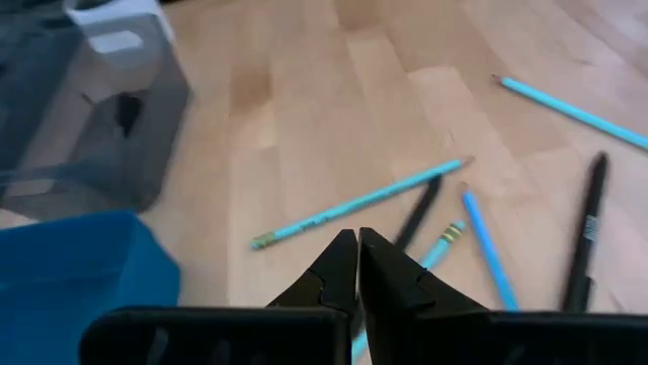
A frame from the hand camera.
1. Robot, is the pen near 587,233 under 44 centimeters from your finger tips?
Yes
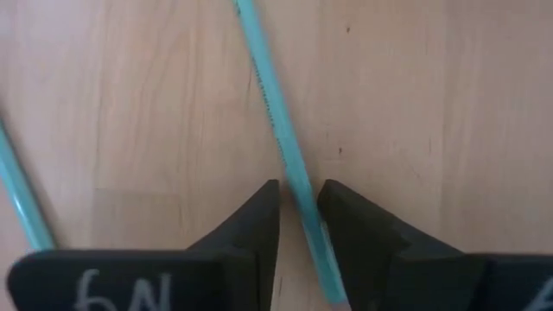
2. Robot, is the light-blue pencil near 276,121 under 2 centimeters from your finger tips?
No
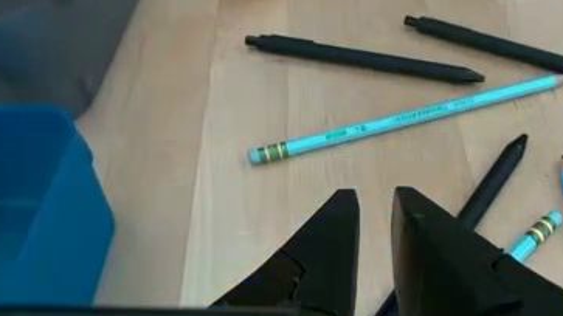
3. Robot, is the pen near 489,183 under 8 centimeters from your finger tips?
No
